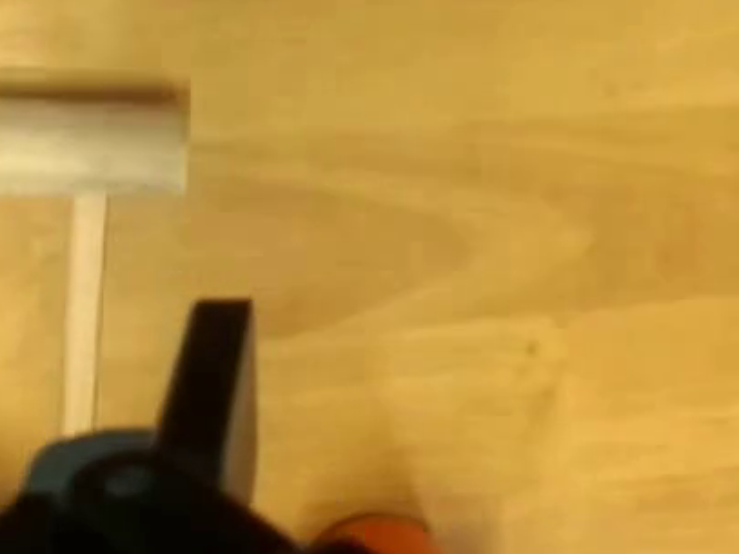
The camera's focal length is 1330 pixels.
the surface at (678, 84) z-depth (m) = 0.46
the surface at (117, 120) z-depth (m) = 0.40
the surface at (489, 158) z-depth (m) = 0.46
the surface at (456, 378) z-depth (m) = 0.49
